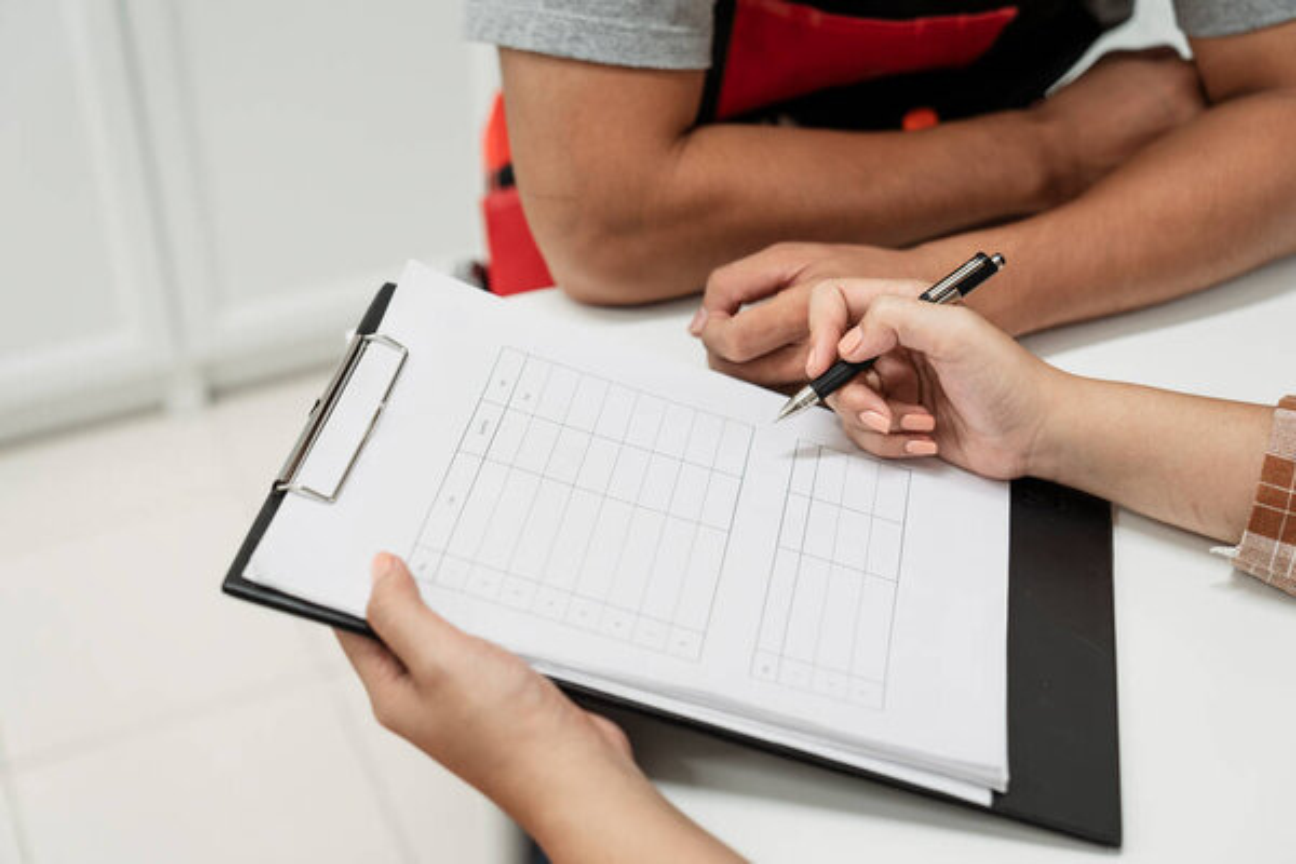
<question>How long is the black clipboard near (x=1040, y=649) in actual size?
a) 621 mm
b) 303 mm
c) 148 mm</question>
<answer>b) 303 mm</answer>
<question>Distance, the silver clip near (x=327, y=411) to the white paper sheet near (x=675, y=543)?
a) 218 mm
b) 130 mm</question>
<answer>b) 130 mm</answer>
